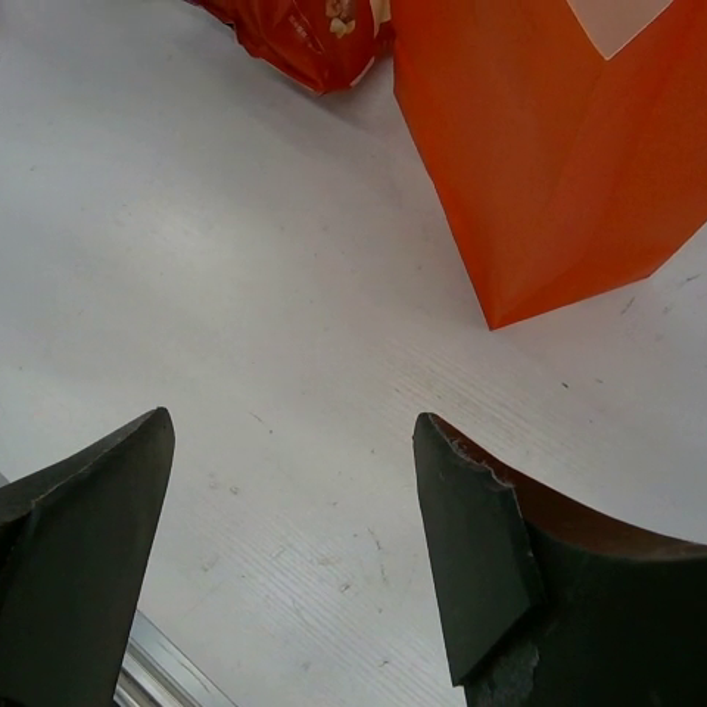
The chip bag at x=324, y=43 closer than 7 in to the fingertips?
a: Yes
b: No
b
